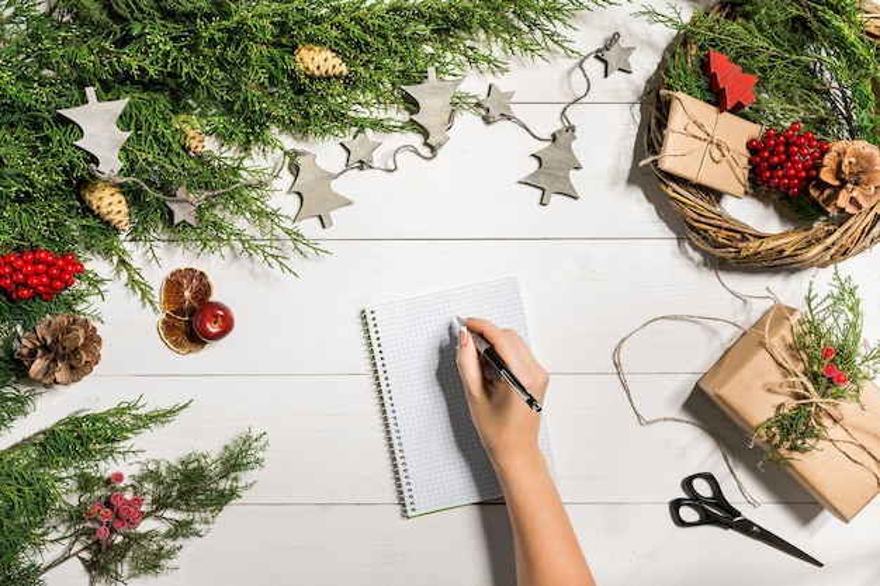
the depth at the kraft paper gift box @ column 706, row 145? In centimetres, please. Round it. Answer in JSON.
Answer:
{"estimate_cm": 105}
i need the depth for the spiral notebook
In centimetres, please. Round it. Answer in JSON.
Answer:
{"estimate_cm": 111}
Report the depth value at the scissors. In centimetres, please. Round it. Answer in JSON.
Answer:
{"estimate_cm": 111}
How far does the camera sit from point column 376, row 363? In centimetres, please. Round it. Answer in JSON.
Answer:
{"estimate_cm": 111}
How far into the scene is point column 532, row 243, counting from the camera? In centimetres, please. Round it. Answer in JSON.
Answer:
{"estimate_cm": 111}
Need depth of point column 721, row 389 from the camera. In centimetres, please. Round it. Answer in JSON.
Answer:
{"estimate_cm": 107}
Estimate the distance from the camera to point column 487, row 335. In centimetres, please. Round it. Answer in JSON.
Answer:
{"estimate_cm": 105}
